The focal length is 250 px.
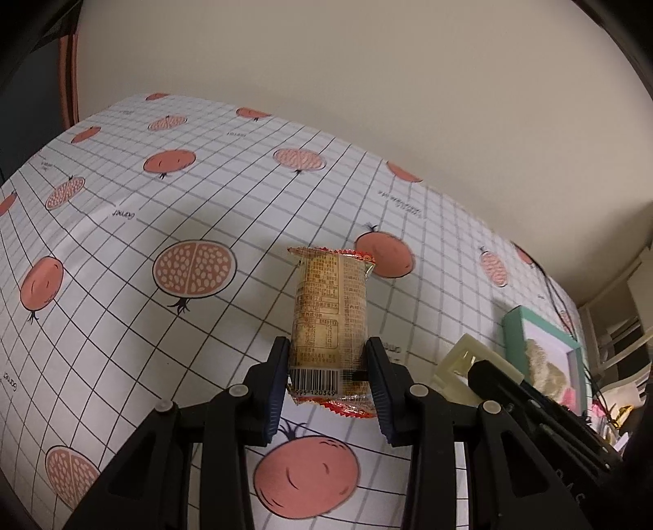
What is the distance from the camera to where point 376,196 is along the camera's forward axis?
0.310 meters

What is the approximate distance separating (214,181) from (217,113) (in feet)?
0.732

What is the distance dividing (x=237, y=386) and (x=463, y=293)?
0.864ft

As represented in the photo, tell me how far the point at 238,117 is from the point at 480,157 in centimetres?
43.1

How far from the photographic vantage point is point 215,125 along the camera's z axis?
32.0 cm

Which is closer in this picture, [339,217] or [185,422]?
[185,422]

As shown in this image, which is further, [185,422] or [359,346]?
[359,346]

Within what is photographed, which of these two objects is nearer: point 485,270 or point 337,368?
point 337,368

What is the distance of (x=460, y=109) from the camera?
301mm

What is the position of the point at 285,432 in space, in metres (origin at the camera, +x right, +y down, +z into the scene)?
(-0.026, 0.098, 0.140)

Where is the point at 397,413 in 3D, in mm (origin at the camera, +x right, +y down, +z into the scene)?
(23, 43, 71)

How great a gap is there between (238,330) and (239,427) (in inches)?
4.35

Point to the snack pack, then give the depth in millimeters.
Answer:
(329, 322), 117 millimeters

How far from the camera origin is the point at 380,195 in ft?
1.035

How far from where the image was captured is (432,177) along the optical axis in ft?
1.287

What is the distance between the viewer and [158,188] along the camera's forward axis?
220 millimetres

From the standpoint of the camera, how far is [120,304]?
14.7cm

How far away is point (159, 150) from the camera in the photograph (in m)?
0.257
